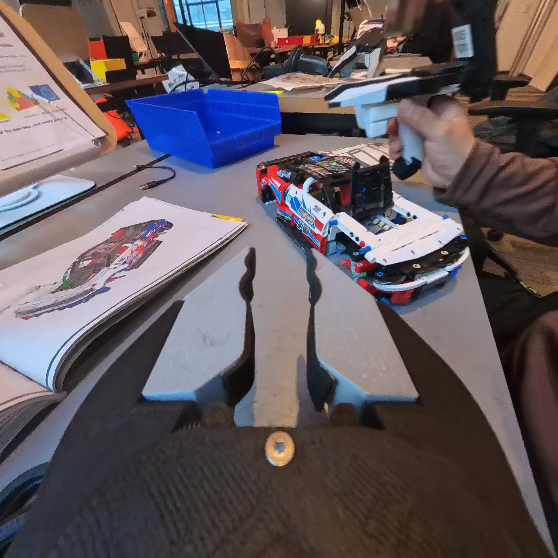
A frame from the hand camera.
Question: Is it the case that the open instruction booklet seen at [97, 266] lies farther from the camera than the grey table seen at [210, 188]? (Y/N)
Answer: N

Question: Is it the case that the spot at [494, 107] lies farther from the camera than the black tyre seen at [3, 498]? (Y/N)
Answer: Y

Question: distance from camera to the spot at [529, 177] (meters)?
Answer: 0.28 m

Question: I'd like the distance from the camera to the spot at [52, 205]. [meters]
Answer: 0.42 m

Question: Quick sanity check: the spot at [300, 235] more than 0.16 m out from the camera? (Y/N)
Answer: Y

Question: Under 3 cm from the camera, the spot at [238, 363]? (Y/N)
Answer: N

